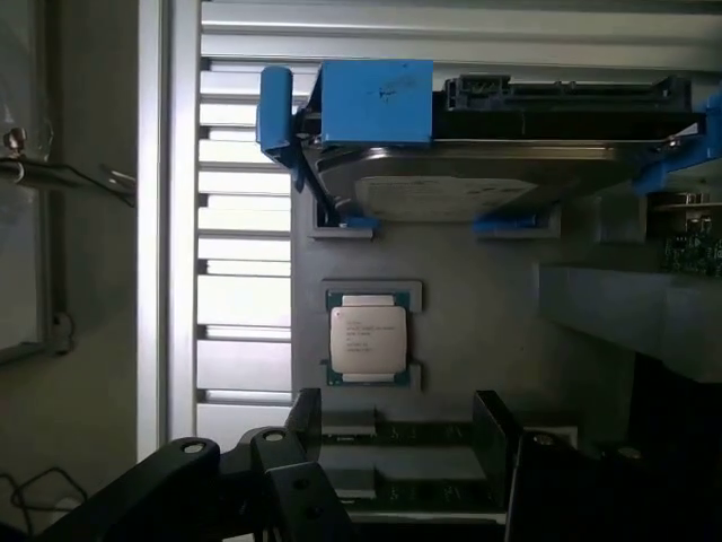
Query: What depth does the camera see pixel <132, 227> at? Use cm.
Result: approximately 108.8cm
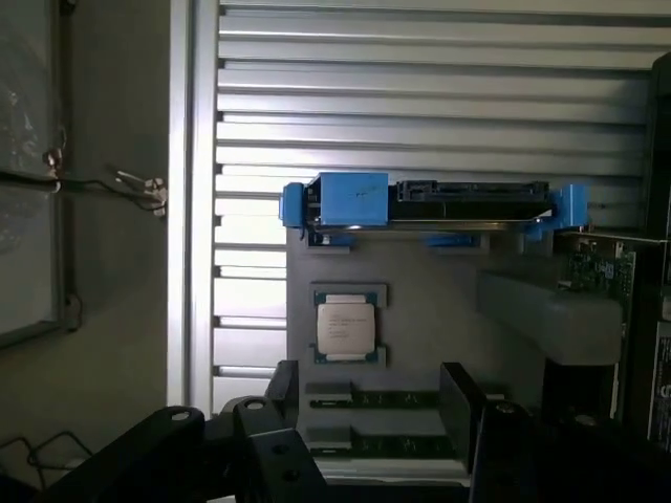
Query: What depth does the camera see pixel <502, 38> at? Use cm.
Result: approximately 31.1cm
